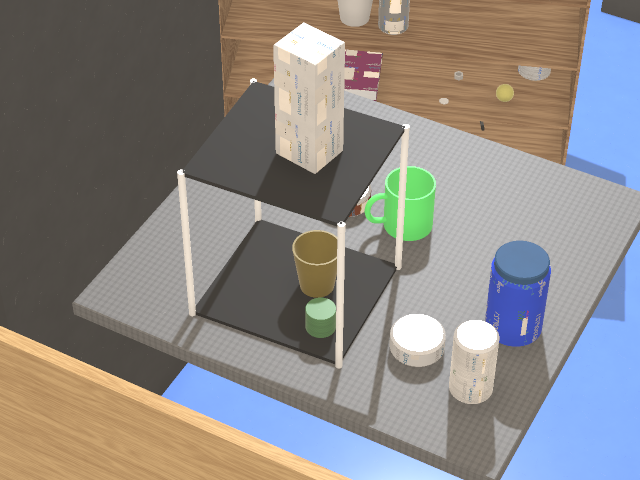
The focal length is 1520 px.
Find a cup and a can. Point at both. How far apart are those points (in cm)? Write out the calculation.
Cup: at (316, 262), depth ≈ 243.8 cm
Can: at (417, 340), depth ≈ 231.5 cm
Gap in the image plane ≈ 19.3 cm
Depth gap = 243.8 - 231.5 = 12.3 cm
Straight-line distance = √(gap in the image plane² + depth gap²) = √(19.3² + 12.3²) = 22.9 cm
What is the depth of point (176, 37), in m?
2.728
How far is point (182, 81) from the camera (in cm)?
280.8
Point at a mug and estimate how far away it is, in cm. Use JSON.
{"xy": [414, 203], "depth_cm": 245.9}
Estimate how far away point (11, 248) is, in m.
2.467
